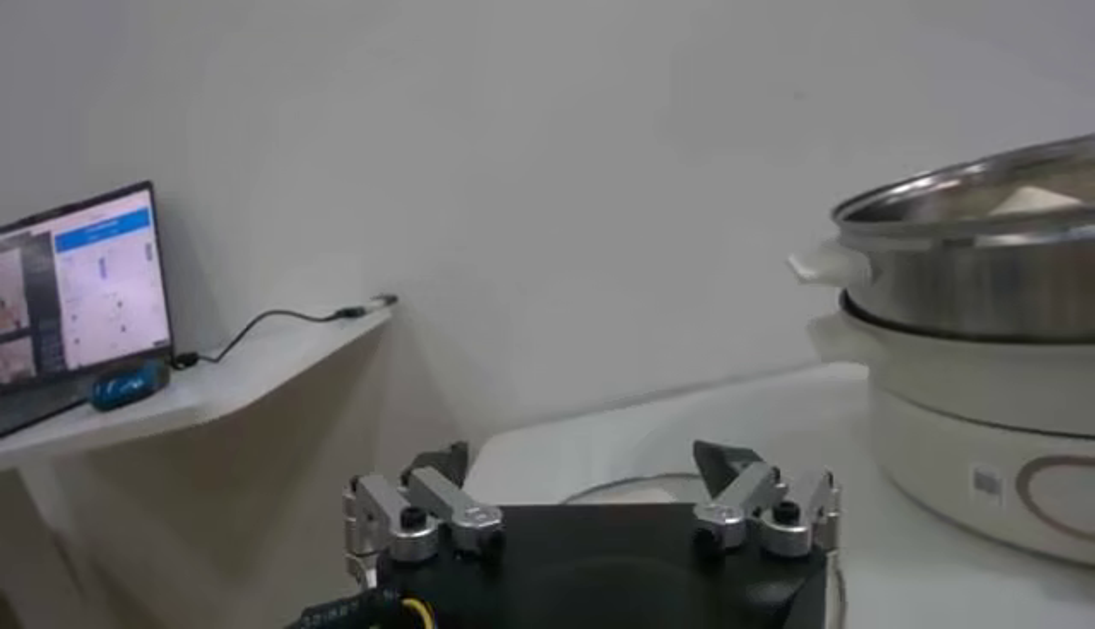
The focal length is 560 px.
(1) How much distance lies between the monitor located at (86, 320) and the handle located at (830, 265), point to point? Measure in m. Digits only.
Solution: 0.918
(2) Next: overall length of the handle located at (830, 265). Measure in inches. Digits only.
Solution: 2.5
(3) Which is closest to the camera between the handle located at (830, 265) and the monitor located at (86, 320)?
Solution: handle
